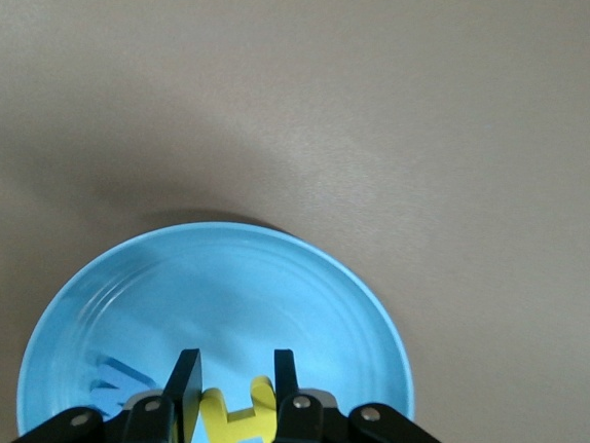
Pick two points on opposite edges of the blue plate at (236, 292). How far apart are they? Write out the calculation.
True size ≈ 16.9 cm
Edges: (33, 331), (388, 317)
Size in the image = √((388 − 33)² + (331 − 317)²) = 355 px
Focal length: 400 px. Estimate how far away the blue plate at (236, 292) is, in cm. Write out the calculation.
Depth = focal length × true size ÷ size in the image = 400 × 16.9 ÷ 355 = 19.0 cm
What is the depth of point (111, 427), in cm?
11.3
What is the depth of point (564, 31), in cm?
20.1
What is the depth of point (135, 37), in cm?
19.4
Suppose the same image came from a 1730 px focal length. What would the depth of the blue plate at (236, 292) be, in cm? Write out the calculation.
Depth = focal length × true size ÷ size in the image = 1730 × 16.9 ÷ 355 = 82.4 cm
